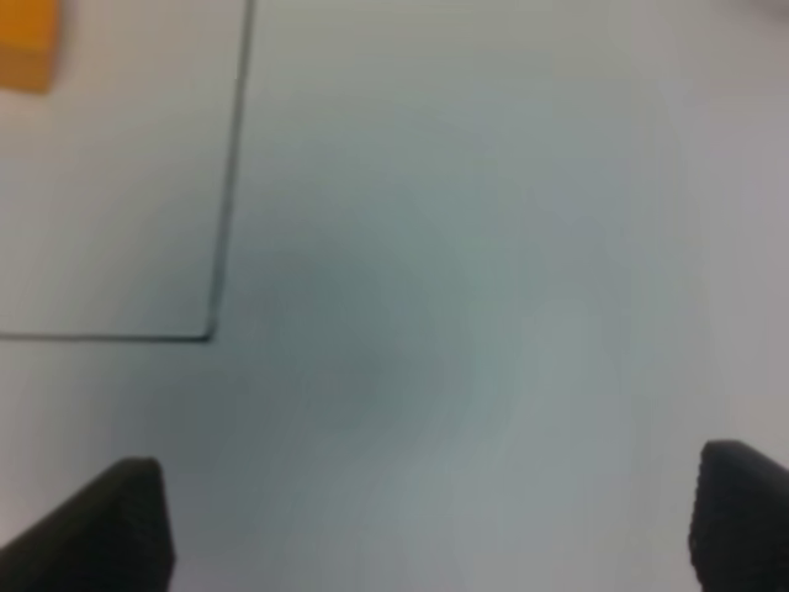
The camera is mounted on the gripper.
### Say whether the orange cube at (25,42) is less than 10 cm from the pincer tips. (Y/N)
N

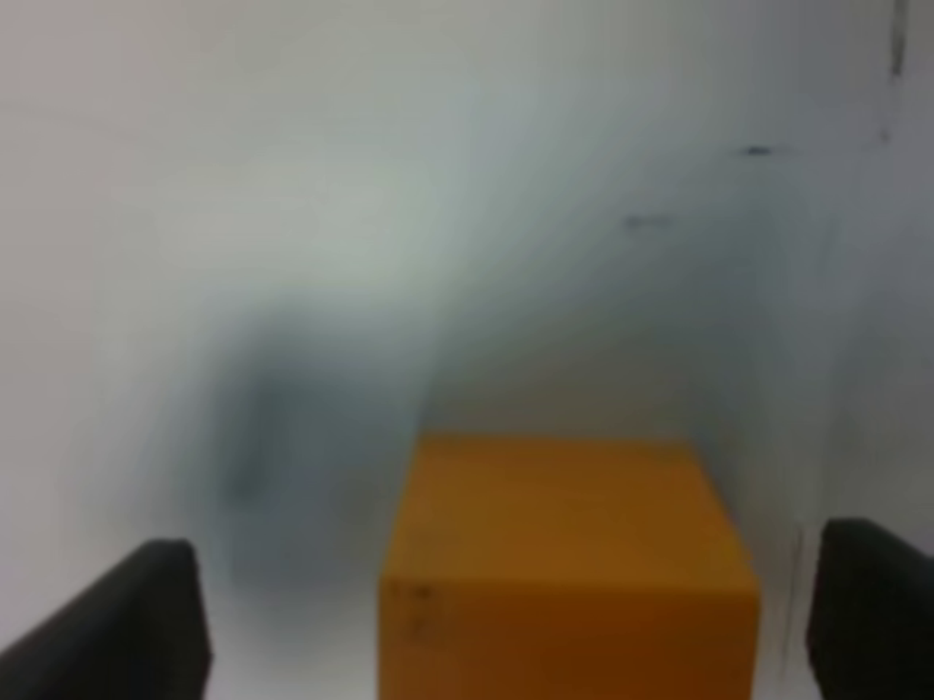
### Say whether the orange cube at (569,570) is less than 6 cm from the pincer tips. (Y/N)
Y

